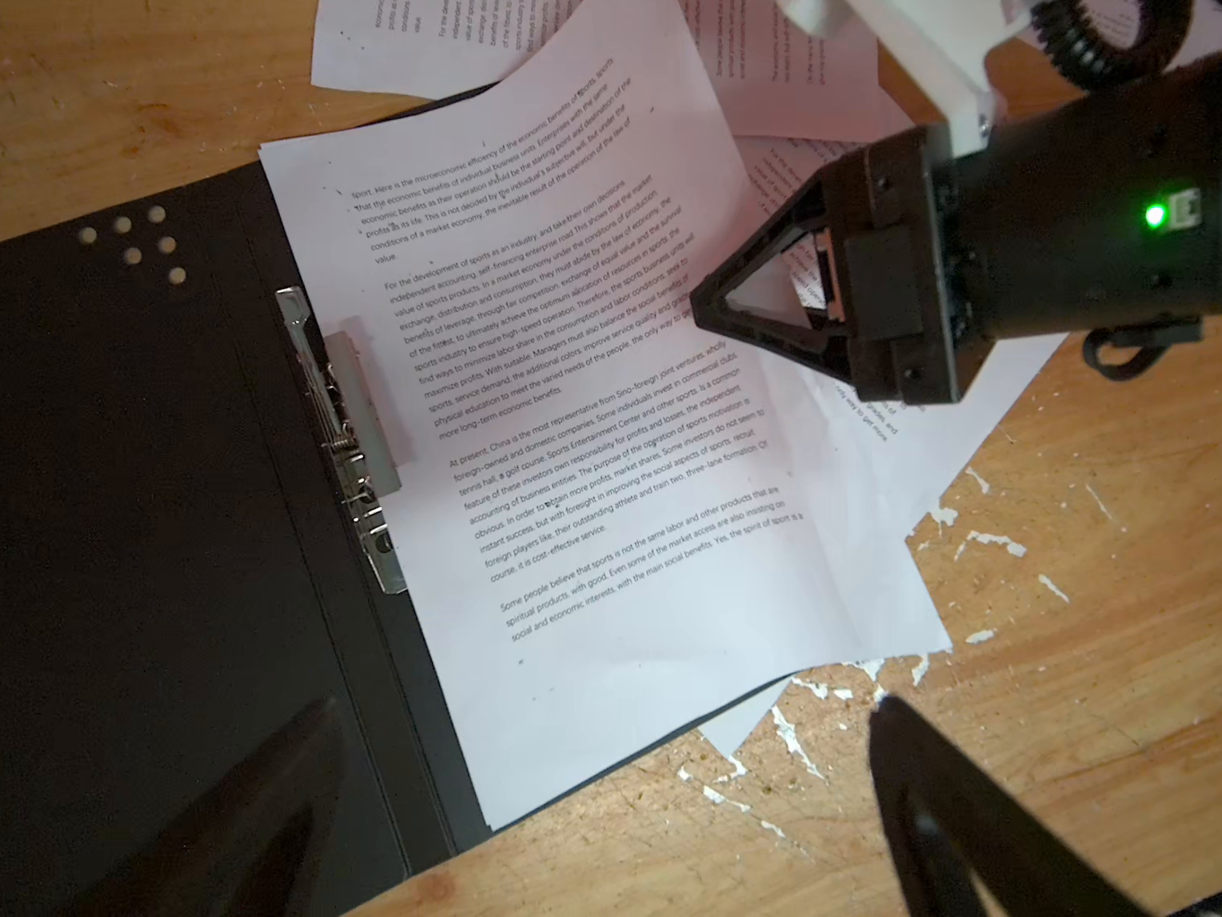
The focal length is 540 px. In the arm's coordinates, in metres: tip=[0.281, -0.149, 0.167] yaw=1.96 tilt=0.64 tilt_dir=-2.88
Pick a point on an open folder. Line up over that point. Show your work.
Open folder: pixel (32, 498)
Spot straight below the gripper: (562, 600)
Gap right in the image ≈ -0.227 m
Gap up in the image ≈ 0.042 m
Image right, in the arm's axes = (cos(yaw), sin(yaw)) = (cos(1.96), sin(1.96)) = (-0.379, 0.925)
Image up, in the arm's axes = (-sin(yaw), cos(yaw)) = (-0.925, -0.379)
Move = gap right · image right + gap up · image up = -0.227 · (-0.379, 0.925) + 0.042 · (-0.925, -0.379) = (0.047, -0.226) m
Goal = tip + move = (0.281, -0.149) + (0.047, -0.226) = (0.328, -0.375) m
Distance to move = √(0.047² + (-0.226)²) = 0.231 m
Already lined up (within 0.02 m)? 0.231 ≥ 0.02, so no
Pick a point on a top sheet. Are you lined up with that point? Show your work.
Top sheet: pixel (572, 414)
Spot straight below the gripper: (562, 600)
Gap right in the image ≈ 0.003 m
Gap up in the image ≈ 0.080 m
Image right, in the arm's axes = (cos(yaw), sin(yaw)) = (cos(1.96), sin(1.96)) = (-0.379, 0.925)
Image up, in the arm's axes = (-sin(yaw), cos(yaw)) = (-0.925, -0.379)
Move = gap right · image right + gap up · image up = 0.003 · (-0.379, 0.925) + 0.080 · (-0.925, -0.379) = (-0.075, -0.028) m
Goal = tip + move = (0.281, -0.149) + (-0.075, -0.028) = (0.206, -0.177) m
Distance to move = √((-0.075)² + (-0.028)²) = 0.080 m
Lined up (within 0.02 m)? 0.080 ≥ 0.02, so no
